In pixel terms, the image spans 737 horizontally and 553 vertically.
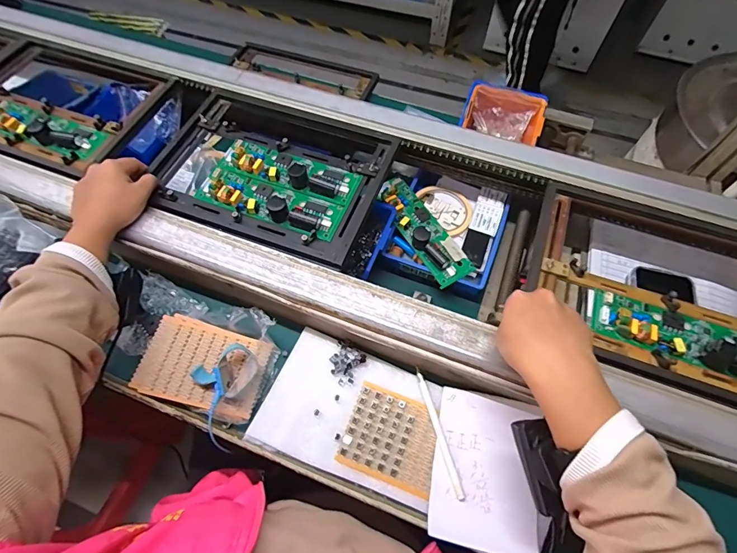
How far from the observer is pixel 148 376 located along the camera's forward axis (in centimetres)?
44.4

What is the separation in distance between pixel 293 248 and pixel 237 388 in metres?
0.173

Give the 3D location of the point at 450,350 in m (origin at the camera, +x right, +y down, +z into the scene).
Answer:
(0.085, 0.076, 0.408)

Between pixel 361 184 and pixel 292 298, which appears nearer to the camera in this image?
pixel 292 298

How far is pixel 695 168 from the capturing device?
700mm

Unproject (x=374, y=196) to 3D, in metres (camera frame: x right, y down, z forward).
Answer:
(0.008, -0.103, 0.509)

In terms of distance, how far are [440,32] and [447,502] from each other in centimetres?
218.8

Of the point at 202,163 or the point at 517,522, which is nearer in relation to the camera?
the point at 517,522

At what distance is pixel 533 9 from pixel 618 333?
1184mm

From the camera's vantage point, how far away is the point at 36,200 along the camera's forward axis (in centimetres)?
50.7

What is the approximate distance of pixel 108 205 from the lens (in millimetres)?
453

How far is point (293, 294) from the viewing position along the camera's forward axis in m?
0.441

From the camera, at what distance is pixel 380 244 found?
1.755 feet

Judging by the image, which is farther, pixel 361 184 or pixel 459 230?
pixel 459 230

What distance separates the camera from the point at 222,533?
0.934 feet

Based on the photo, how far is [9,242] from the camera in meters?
0.517

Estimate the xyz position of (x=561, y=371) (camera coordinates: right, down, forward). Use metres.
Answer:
(0.145, 0.072, 0.298)

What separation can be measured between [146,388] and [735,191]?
0.920 meters

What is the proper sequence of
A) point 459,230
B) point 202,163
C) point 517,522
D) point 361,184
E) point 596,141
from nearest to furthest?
point 517,522, point 361,184, point 459,230, point 202,163, point 596,141

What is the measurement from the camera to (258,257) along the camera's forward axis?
0.463 meters

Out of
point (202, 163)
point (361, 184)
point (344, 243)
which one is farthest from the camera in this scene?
point (202, 163)

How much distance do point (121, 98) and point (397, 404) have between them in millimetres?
711

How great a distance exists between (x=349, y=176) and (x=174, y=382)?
331 millimetres
